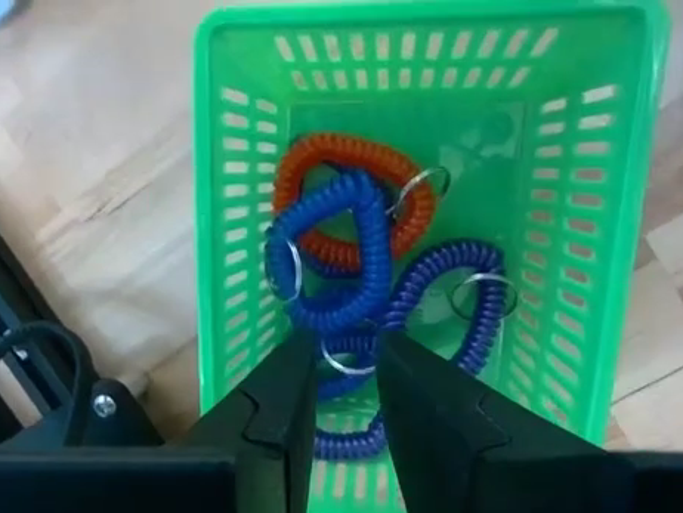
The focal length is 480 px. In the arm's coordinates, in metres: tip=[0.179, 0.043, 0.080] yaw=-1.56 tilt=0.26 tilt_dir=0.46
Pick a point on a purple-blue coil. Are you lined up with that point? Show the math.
Purple-blue coil: pixel (450, 289)
Going straight down, the gripper lands at: (346, 308)
Offset right in the picture ~ 0.038 m
Offset up in the picture ~ 0.005 m
Picture right, in the arm's axes = (cos(yaw), sin(yaw)) = (cos(-1.56), sin(-1.56)) = (0.011, -1.000)
Picture up, in the arm's axes = (-sin(yaw), cos(yaw)) = (1.000, 0.011)
Move = offset right * picture right + offset up * picture up = 0.038 * (0.011, -1.000) + 0.005 * (1.000, 0.011) = (0.005, -0.038) m
Target = tip + move = (0.179, 0.043) + (0.005, -0.038) = (0.184, 0.005) m
Length of the move = sqrt(0.005**2 + (-0.038)**2) = 0.038 m
Lined up (within 0.02 m)? 0.038 >= 0.02, so no
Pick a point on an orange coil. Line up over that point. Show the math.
Orange coil: pixel (337, 147)
Going straight down, the gripper lands at: (346, 308)
Offset right in the picture ~ -0.003 m
Offset up in the picture ~ 0.055 m
Picture right, in the arm's axes = (cos(yaw), sin(yaw)) = (cos(-1.56), sin(-1.56)) = (0.011, -1.000)
Picture up, in the arm's axes = (-sin(yaw), cos(yaw)) = (1.000, 0.011)
Move = offset right * picture right + offset up * picture up = -0.003 * (0.011, -1.000) + 0.055 * (1.000, 0.011) = (0.055, 0.004) m
Target = tip + move = (0.179, 0.043) + (0.055, 0.004) = (0.234, 0.047) m
Length of the move = sqrt(0.055**2 + 0.004**2) = 0.055 m
Lined up before moving (within 0.02 m)? 0.055 >= 0.02, so no
